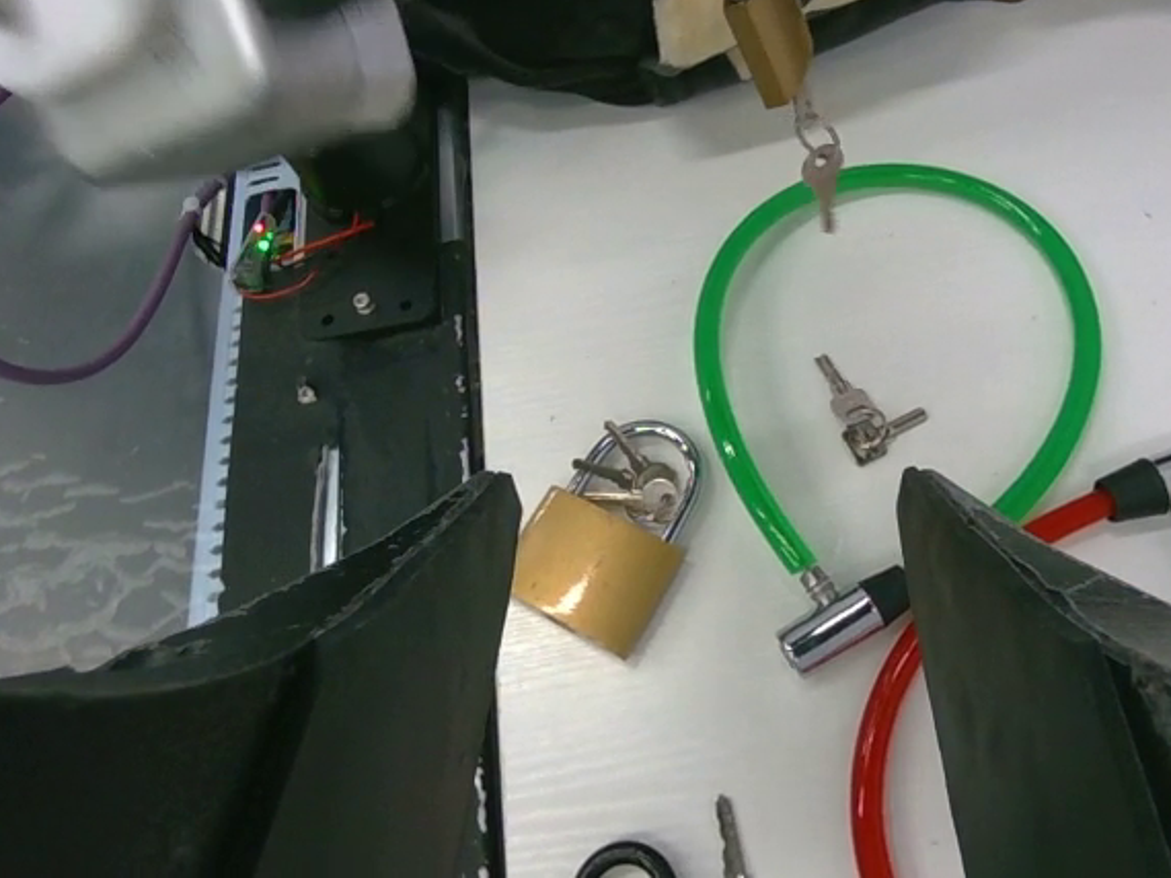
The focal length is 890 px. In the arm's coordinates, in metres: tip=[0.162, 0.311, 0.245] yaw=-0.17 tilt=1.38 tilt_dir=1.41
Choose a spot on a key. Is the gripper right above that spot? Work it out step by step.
Key: pixel (724, 805)
Spot straight below the gripper: (752, 703)
Error right in the image ≈ -0.012 m
Error up in the image ≈ -0.038 m
Image right, in the arm's axes = (cos(yaw), sin(yaw)) = (cos(-0.17), sin(-0.17)) = (0.986, -0.169)
Image up, in the arm's axes = (-sin(yaw), cos(yaw)) = (0.169, 0.986)
Move = error right * image right + error up * image up = -0.012 * (0.986, -0.169) + (-0.038) * (0.169, 0.986) = (-0.018, -0.035) m
Target = tip + move = (0.162, 0.311) + (-0.018, -0.035) = (0.144, 0.276) m
Distance to move = sqrt((-0.018)^2 + (-0.035)^2) = 0.039 m
Lined up (within 0.02 m)? 0.039 >= 0.02, so no
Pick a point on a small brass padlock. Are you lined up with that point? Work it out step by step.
Small brass padlock: pixel (596, 564)
Spot straight below the gripper: (752, 703)
Error right in the image ≈ -0.063 m
Error up in the image ≈ 0.054 m
Image right, in the arm's axes = (cos(yaw), sin(yaw)) = (cos(-0.17), sin(-0.17)) = (0.986, -0.169)
Image up, in the arm's axes = (-sin(yaw), cos(yaw)) = (0.169, 0.986)
Move = error right * image right + error up * image up = -0.063 * (0.986, -0.169) + 0.054 * (0.169, 0.986) = (-0.053, 0.064) m
Target = tip + move = (0.162, 0.311) + (-0.053, 0.064) = (0.109, 0.375) m
Distance to move = sqrt((-0.053)^2 + 0.064^2) = 0.083 m
Lined up (within 0.02 m)? 0.083 >= 0.02, so no
